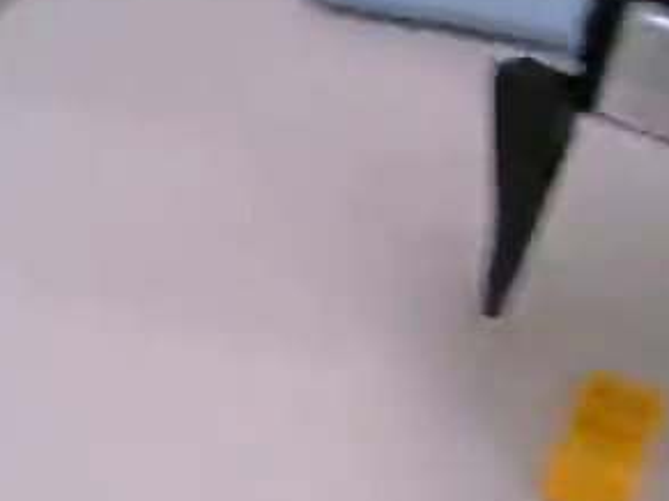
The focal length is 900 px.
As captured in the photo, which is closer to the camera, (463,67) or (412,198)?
(412,198)

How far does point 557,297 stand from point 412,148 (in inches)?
4.78

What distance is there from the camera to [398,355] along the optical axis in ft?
1.215

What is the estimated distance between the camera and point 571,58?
522mm

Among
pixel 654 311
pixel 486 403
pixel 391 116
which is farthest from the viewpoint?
pixel 391 116

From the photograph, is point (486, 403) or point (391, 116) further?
point (391, 116)

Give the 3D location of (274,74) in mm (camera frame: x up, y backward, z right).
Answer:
(96, -521, -32)

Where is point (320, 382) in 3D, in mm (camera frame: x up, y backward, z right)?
(-54, -362, -5)

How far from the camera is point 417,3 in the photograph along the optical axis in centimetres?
55.0

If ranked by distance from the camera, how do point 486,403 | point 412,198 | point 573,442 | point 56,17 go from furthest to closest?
point 56,17 → point 412,198 → point 486,403 → point 573,442

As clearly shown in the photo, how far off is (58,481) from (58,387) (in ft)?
0.149

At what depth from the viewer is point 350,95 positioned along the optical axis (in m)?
0.505

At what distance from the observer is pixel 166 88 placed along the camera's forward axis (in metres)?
0.517

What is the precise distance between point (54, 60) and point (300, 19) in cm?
14.3

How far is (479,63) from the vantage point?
1.718 feet

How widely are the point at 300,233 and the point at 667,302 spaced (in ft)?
0.557

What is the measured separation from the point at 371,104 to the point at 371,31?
0.243 feet

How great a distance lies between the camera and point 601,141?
1.533 ft

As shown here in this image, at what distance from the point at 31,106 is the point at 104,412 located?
21.8cm

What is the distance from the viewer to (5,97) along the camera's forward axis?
0.517 metres

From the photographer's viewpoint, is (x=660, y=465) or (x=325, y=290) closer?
(x=660, y=465)

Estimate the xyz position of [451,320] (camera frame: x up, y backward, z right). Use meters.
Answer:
(-0.030, -0.383, 0.051)

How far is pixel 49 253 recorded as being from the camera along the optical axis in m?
0.425
